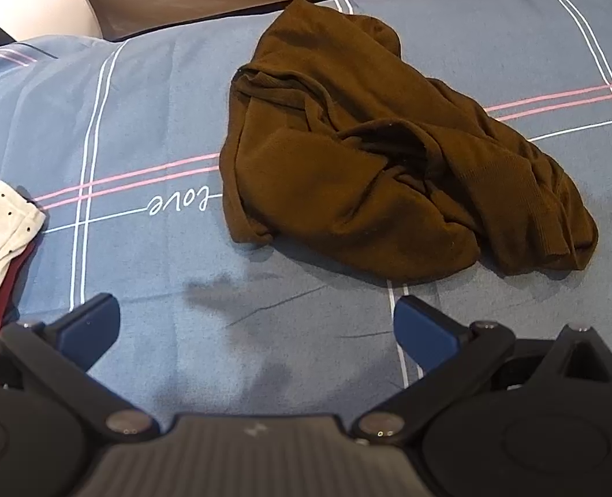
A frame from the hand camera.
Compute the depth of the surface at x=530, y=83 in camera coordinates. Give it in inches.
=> 15.5 inches from the camera.
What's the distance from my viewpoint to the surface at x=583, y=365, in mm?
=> The depth is 85 millimetres.
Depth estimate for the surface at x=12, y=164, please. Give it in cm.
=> Around 43.4 centimetres.
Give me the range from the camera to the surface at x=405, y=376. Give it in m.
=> It's about 0.319 metres away.
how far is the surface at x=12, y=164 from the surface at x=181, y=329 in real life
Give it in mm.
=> Close to 313 millimetres.
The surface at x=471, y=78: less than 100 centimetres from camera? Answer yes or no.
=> Yes
